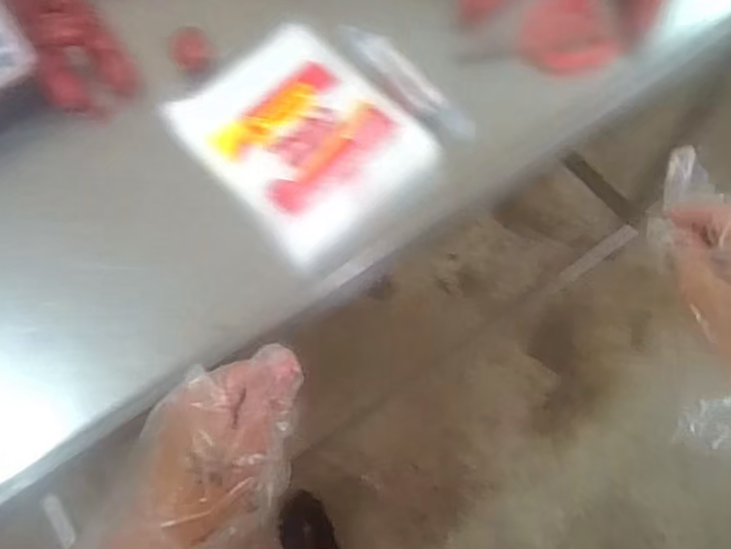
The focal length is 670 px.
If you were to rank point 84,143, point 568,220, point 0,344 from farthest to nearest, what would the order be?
point 568,220
point 84,143
point 0,344

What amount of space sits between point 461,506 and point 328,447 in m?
0.281

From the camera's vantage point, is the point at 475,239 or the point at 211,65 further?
the point at 475,239

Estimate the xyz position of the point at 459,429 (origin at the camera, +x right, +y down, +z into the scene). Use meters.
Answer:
(0.187, 0.307, 1.335)

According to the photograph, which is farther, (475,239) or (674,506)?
(475,239)

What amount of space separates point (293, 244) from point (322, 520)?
2.809 feet

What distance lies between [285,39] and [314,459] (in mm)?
897

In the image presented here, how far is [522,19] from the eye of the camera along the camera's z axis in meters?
0.654

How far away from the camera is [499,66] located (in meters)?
0.634

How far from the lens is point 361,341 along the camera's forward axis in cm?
138.7

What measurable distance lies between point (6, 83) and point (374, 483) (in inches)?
38.51

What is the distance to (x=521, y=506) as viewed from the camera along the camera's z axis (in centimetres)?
129.8

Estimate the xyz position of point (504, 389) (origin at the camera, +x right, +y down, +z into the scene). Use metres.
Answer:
(0.282, 0.232, 1.365)

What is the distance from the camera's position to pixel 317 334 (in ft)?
4.538

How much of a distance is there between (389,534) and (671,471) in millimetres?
554

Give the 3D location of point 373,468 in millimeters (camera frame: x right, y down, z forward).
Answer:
(15, 381, 1320)

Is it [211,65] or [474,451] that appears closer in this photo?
[211,65]

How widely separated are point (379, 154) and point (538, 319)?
0.899m

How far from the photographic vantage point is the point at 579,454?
1327 mm

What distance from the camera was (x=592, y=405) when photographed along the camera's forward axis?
4.396 ft

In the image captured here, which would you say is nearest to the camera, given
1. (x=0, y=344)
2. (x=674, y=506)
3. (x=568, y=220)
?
(x=0, y=344)

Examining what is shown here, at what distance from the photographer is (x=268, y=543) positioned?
123.4cm

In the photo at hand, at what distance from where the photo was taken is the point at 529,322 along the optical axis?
140.7cm
